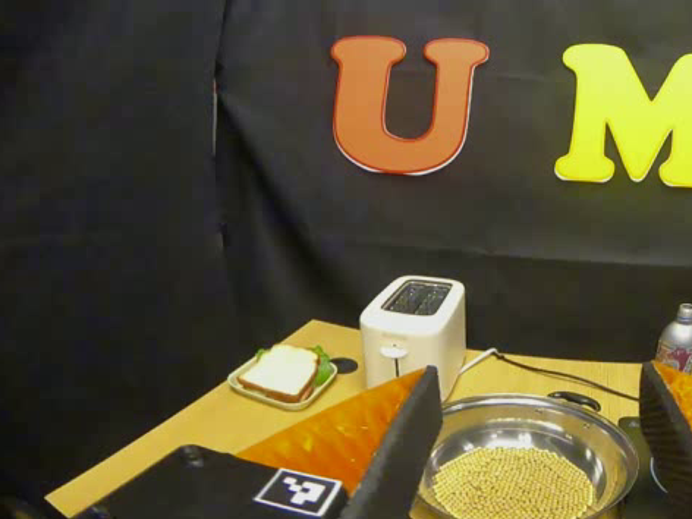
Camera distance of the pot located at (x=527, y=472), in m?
Around 0.485m.
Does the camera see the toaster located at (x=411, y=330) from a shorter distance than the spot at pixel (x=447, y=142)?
yes
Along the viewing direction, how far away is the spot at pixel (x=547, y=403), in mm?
The spot at pixel (x=547, y=403) sits about 524mm away.
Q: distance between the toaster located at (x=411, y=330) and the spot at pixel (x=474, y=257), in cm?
Approximately 32.9cm.
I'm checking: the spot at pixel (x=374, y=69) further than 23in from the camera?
yes
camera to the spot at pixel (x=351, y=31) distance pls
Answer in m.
0.813m, roughly.
